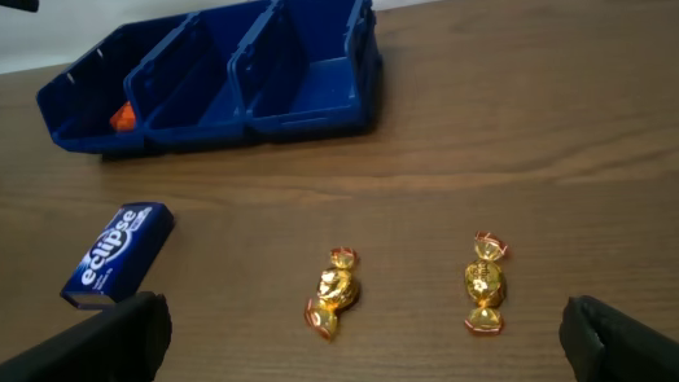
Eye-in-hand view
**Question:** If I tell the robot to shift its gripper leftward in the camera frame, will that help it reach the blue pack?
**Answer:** yes

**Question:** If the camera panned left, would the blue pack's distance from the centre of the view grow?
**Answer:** no

